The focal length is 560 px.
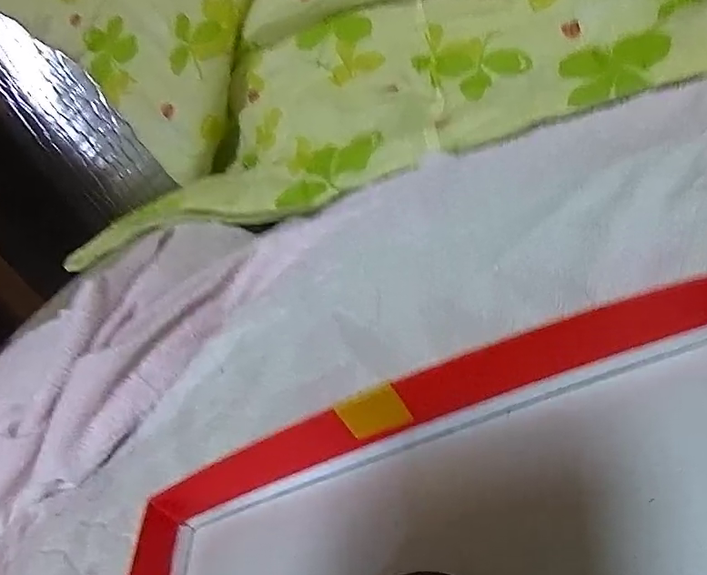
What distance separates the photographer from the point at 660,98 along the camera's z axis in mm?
350

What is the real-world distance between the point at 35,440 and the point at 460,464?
1.412ft

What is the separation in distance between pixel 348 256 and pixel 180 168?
1.445ft

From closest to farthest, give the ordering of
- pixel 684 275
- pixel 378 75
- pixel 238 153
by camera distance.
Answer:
1. pixel 684 275
2. pixel 378 75
3. pixel 238 153

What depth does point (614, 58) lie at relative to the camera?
0.384 m

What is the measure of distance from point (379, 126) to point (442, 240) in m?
0.217

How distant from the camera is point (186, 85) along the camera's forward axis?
66.3 centimetres

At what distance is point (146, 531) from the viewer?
234 mm

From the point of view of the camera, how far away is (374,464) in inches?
8.20

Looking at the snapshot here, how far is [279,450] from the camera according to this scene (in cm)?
22.1

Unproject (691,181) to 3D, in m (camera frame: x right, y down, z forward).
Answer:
(0.171, -0.068, 0.257)

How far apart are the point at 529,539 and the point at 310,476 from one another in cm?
10.1

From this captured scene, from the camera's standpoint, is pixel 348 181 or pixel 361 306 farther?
pixel 348 181

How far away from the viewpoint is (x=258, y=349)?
0.364 m

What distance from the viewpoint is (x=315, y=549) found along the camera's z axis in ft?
0.643

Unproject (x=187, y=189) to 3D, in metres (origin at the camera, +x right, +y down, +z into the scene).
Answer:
(-0.180, -0.113, 0.587)

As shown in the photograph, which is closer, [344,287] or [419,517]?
[419,517]

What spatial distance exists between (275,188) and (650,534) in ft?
1.532

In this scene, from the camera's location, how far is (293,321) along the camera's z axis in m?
0.363

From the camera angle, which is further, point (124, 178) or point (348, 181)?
point (124, 178)

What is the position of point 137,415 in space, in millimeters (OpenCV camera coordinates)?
(-179, 91, 427)

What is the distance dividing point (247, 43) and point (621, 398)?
63.4 cm

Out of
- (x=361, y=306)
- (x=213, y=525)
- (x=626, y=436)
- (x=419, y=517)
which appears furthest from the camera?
(x=361, y=306)
